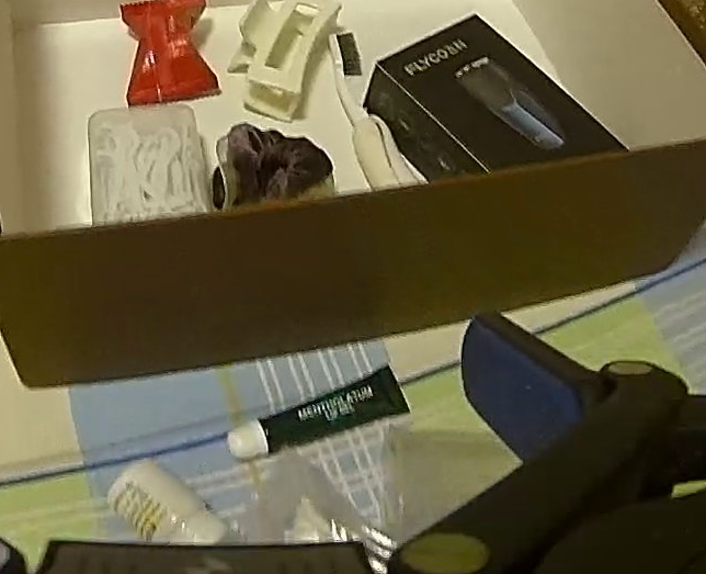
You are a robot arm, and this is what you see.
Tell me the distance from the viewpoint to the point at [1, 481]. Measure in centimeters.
Looks like 32.2 cm.
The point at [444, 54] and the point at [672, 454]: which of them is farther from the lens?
My answer is the point at [444, 54].
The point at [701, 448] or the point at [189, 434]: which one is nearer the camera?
The closer one is the point at [701, 448].
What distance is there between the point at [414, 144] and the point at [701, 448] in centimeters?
35.2 cm
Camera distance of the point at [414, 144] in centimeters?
About 43.2 cm.
